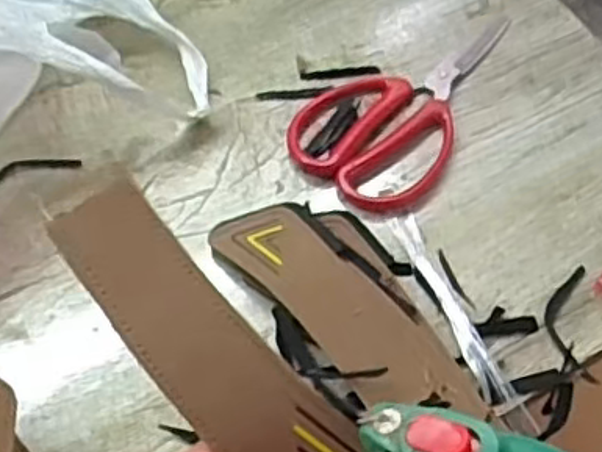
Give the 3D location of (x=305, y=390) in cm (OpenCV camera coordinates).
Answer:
(0.2, 5.8, 31.2)

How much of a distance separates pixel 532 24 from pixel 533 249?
196mm

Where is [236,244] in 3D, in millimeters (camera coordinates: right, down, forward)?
(-37, 11, 517)

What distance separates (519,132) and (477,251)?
0.10m

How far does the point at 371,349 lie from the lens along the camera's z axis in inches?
18.53

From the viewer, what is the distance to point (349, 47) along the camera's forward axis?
629 millimetres

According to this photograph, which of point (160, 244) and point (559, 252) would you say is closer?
point (160, 244)

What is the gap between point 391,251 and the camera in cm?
52.3

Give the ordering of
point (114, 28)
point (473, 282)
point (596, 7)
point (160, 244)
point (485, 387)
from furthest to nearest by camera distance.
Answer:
1. point (596, 7)
2. point (114, 28)
3. point (473, 282)
4. point (485, 387)
5. point (160, 244)

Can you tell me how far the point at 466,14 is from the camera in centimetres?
64.6

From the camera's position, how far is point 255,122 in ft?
1.94

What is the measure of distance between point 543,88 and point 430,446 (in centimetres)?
37.8

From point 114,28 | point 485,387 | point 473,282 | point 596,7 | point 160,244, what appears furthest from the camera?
point 596,7

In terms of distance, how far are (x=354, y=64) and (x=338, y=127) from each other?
6.2 centimetres

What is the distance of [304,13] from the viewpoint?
649 mm

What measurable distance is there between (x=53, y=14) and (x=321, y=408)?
392 millimetres

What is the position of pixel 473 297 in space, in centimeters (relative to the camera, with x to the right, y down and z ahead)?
(10.0, 4.2, 50.6)

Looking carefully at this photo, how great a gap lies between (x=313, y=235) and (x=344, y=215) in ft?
0.11

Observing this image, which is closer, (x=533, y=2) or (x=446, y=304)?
(x=446, y=304)

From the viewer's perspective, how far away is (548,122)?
58.4 centimetres

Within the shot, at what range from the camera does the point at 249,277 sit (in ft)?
1.67

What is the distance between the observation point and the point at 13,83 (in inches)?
24.68

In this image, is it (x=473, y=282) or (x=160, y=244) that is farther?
(x=473, y=282)
